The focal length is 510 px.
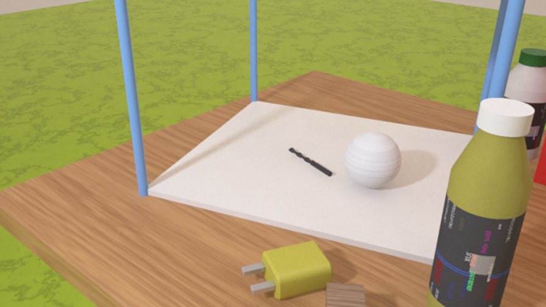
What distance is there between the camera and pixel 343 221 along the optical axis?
466 mm

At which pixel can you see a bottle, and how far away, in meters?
(484,209), 0.314 meters

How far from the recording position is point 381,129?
648 millimetres

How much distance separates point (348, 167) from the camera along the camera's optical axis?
0.50 metres

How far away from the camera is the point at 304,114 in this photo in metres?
0.69

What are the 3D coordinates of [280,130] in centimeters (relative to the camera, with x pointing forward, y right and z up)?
(64.2, 1.0, 2.9)

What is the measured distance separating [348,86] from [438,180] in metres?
0.31

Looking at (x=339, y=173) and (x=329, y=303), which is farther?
(x=339, y=173)

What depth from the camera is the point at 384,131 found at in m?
0.64

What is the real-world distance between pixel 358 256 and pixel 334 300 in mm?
89

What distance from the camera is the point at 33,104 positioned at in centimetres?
247.1

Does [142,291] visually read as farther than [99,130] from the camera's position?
No

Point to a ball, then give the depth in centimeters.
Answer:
[372, 159], 48.5 centimeters

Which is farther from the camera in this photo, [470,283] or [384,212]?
[384,212]

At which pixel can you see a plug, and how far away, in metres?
(292,270), 0.378 metres

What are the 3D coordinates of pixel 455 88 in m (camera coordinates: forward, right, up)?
(2.734, 0.974, 0.350)

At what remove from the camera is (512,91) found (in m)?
0.56

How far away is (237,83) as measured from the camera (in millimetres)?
2774

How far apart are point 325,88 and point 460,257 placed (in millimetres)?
497
